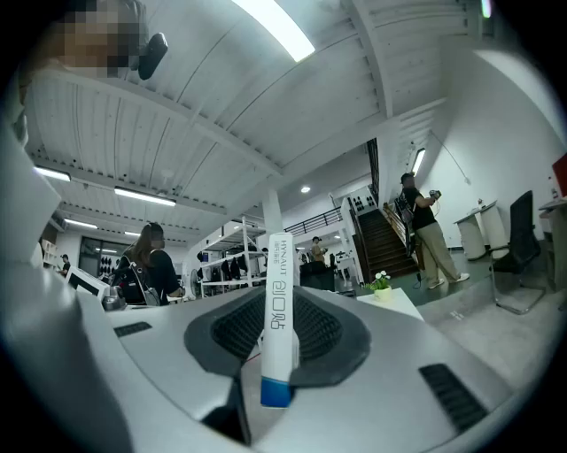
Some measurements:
The picture puts the point at (308, 183) at a depth of 747 cm.
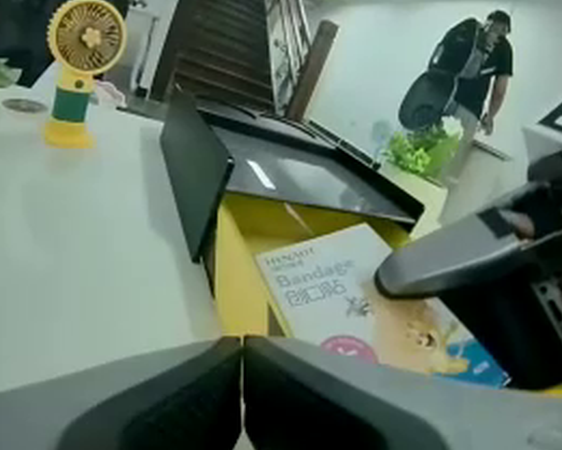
The picture puts the point at (532, 93) at a depth of 222 cm.
